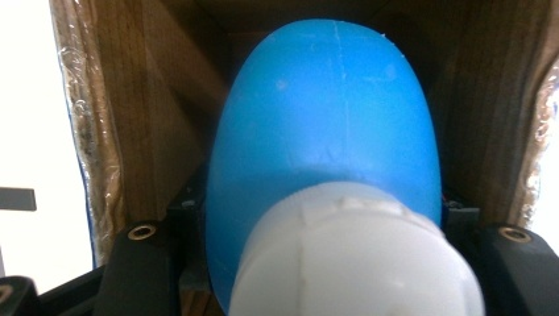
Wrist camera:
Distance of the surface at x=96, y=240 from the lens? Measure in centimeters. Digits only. 6.3
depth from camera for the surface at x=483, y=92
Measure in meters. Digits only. 0.076
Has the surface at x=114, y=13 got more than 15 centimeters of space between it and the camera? No
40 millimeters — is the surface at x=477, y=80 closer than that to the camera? No
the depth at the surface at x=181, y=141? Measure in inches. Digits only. 4.1
